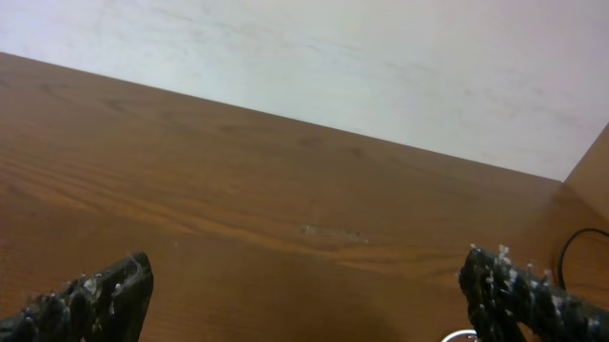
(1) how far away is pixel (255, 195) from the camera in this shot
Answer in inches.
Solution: About 15.3 in.
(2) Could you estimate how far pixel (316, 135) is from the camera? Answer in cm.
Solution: Looks like 57.9 cm.
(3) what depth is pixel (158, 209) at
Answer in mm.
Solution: Somewhere near 333 mm.
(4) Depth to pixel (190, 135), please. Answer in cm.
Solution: About 48.1 cm from the camera.
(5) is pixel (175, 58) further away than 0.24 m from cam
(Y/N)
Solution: Y
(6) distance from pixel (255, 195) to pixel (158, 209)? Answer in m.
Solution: Straight line: 0.113 m.
